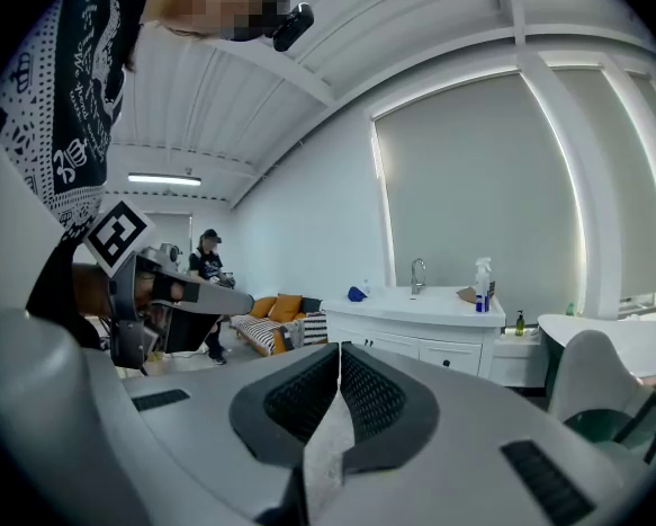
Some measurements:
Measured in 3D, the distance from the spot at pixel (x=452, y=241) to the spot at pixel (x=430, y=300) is 52.1 cm.
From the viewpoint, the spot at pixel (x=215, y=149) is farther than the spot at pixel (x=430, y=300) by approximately 113.7 cm.
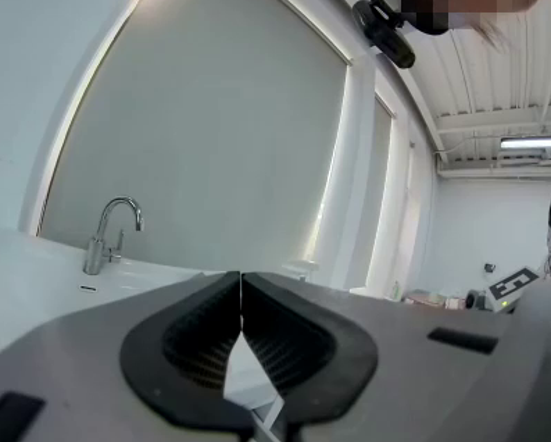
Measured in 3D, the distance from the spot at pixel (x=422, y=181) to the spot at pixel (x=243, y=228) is 283.1 cm.
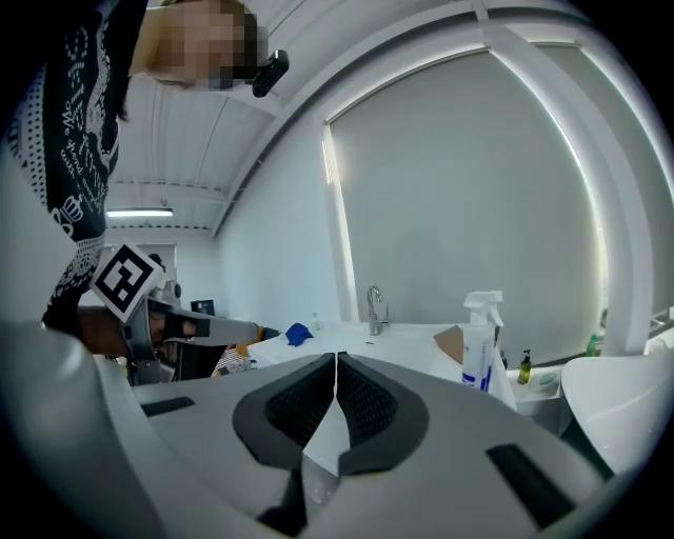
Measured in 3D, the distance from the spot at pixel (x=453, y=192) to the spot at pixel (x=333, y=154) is 101.3 cm.
